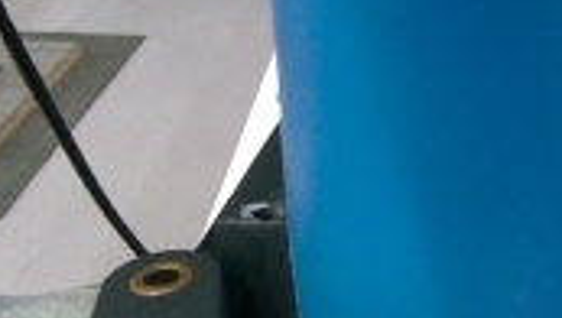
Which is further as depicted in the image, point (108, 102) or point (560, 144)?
point (108, 102)

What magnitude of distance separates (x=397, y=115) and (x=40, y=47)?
1793 mm

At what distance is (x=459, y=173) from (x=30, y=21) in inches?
77.92

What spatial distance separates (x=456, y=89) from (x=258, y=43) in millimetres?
1653

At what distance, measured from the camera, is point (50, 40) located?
1.804 meters

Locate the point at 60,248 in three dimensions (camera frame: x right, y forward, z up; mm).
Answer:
(-340, 1247, -139)

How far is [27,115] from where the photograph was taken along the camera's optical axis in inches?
61.30

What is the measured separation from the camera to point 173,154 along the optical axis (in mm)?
1400

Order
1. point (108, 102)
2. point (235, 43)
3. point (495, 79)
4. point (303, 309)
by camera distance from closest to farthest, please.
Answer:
point (495, 79) → point (303, 309) → point (108, 102) → point (235, 43)

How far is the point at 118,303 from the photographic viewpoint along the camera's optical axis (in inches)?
3.02

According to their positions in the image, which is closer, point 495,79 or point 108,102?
point 495,79

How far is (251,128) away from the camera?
11.60 inches

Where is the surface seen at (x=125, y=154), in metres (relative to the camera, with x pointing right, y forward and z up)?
(-0.279, 1.421, 0.012)

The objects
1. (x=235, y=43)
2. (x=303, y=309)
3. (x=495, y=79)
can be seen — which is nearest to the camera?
(x=495, y=79)

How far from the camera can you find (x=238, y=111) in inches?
58.16

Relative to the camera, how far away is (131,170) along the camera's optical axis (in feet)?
4.518

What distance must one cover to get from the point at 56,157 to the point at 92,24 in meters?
0.524

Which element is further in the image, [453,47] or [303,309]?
[303,309]

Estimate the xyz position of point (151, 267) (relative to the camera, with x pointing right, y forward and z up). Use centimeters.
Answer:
(-1.3, 8.3, -1.2)

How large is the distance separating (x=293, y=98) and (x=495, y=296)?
0.075 ft

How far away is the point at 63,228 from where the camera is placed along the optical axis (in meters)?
1.282

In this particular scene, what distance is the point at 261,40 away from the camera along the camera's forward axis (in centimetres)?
169.3
